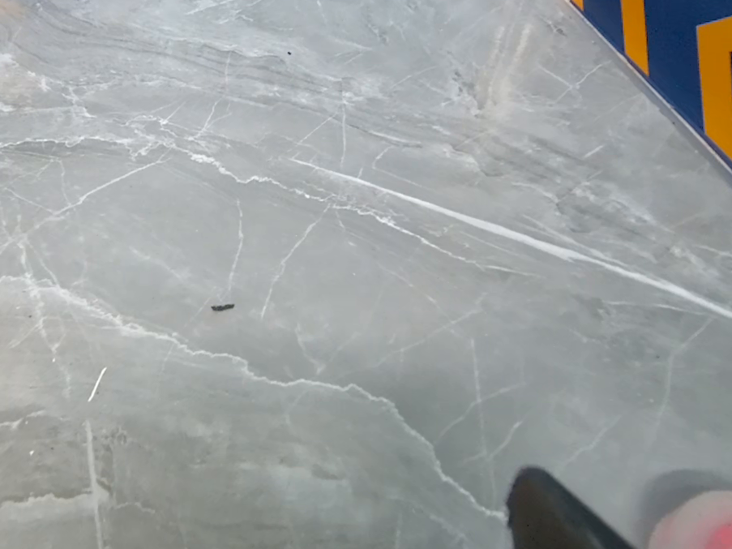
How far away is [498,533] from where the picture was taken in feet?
0.587

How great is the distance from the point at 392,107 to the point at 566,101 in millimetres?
90

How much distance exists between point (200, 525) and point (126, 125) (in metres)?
0.180

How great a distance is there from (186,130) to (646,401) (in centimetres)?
21.2

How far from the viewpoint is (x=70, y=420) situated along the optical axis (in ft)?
0.562

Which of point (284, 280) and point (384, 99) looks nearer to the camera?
point (284, 280)

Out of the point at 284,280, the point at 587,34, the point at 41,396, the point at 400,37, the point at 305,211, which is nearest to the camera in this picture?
the point at 41,396

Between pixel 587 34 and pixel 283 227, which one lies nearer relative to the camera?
pixel 283 227

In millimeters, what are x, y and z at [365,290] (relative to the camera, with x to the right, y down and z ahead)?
(-2, 5, 219)

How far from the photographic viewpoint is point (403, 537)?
0.173 metres

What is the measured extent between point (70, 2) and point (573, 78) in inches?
12.34

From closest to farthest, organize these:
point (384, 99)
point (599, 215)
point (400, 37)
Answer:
point (599, 215), point (384, 99), point (400, 37)

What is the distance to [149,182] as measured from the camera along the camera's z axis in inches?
9.23

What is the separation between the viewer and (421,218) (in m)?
0.245

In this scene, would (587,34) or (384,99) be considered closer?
(384,99)

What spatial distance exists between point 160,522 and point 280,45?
0.245 meters

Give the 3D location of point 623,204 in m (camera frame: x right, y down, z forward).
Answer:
(0.108, -0.031, 0.267)

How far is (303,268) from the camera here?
220 mm

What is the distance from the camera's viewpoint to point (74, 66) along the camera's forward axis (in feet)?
0.903

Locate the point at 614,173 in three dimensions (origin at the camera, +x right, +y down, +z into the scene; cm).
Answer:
(11.0, -4.5, 27.7)

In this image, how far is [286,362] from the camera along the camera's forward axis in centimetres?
19.7

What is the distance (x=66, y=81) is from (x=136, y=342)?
166mm

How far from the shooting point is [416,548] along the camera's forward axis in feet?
0.566
